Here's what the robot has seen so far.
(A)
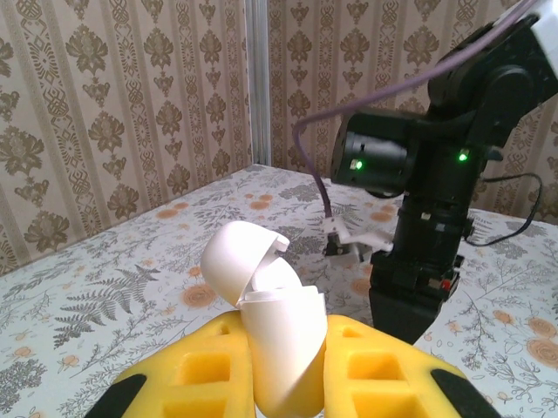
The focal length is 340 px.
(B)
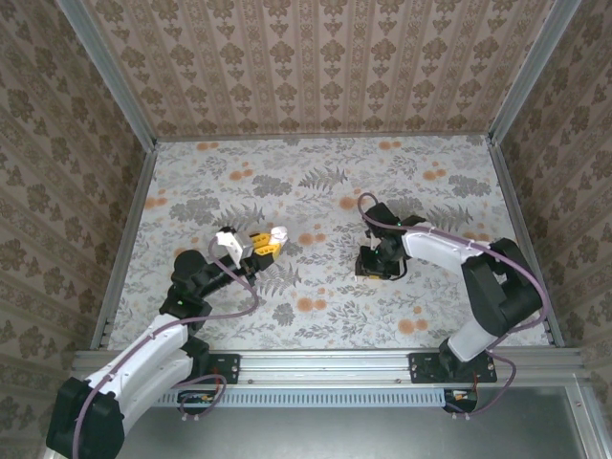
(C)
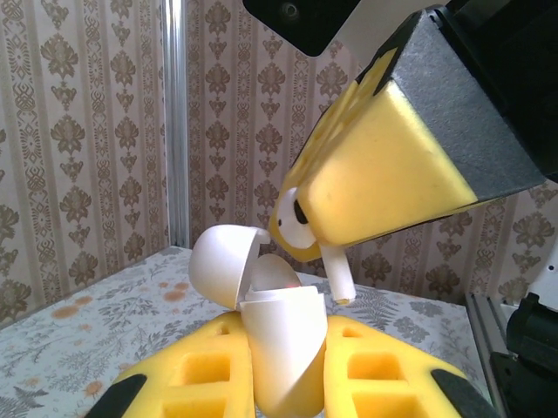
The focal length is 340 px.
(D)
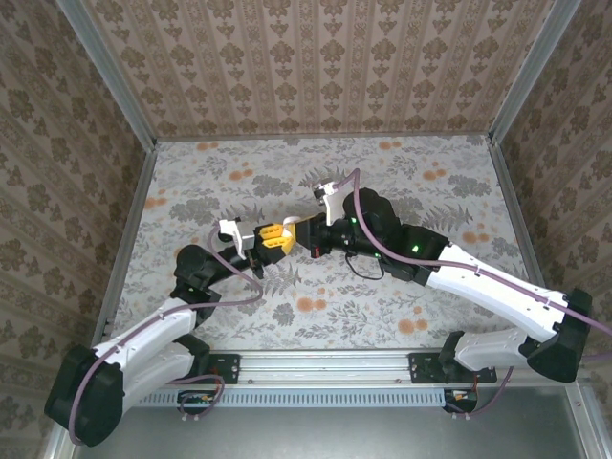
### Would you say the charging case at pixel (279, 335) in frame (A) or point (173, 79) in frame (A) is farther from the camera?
point (173, 79) in frame (A)

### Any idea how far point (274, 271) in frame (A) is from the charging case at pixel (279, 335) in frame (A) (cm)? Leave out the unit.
1.8

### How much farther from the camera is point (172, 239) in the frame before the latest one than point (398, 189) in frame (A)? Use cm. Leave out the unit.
66.1

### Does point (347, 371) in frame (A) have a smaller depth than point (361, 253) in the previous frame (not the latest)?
Yes.

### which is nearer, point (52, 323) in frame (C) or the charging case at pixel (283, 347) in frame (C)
charging case at pixel (283, 347) in frame (C)

